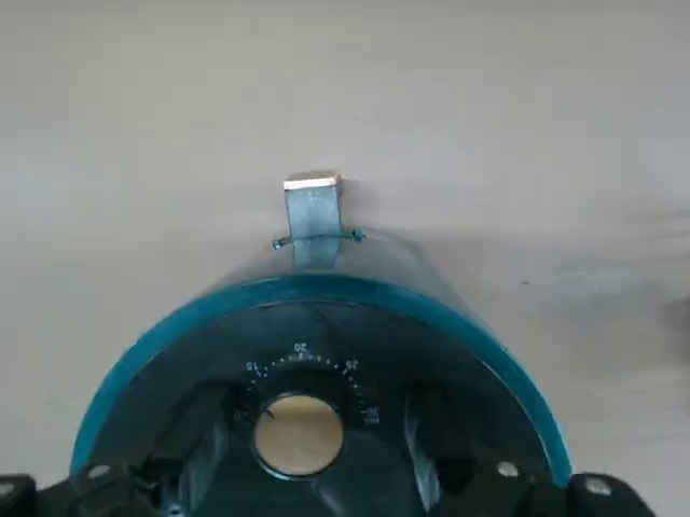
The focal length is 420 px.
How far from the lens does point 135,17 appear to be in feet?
1.283

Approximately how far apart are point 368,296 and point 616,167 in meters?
0.360

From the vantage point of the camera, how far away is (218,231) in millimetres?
416

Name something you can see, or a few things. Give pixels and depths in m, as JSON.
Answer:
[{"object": "knob", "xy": [299, 432], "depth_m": 0.142}]

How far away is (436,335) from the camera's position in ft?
0.516

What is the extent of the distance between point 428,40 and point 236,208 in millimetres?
242

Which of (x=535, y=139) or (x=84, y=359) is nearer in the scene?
(x=535, y=139)

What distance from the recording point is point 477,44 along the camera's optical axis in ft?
1.262

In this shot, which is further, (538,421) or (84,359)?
(84,359)

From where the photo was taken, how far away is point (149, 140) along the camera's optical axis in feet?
1.332

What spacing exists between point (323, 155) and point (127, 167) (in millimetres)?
195

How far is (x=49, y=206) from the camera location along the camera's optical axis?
1.373 ft

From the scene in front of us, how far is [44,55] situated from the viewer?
0.398 meters

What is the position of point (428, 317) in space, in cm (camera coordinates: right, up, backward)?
(3.0, -2.0, -15.7)

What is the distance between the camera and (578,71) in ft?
1.261

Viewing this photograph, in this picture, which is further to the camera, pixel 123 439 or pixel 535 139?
pixel 535 139

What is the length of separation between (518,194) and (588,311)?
0.456ft

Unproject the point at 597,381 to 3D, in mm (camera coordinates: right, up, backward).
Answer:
(256, -122, -425)
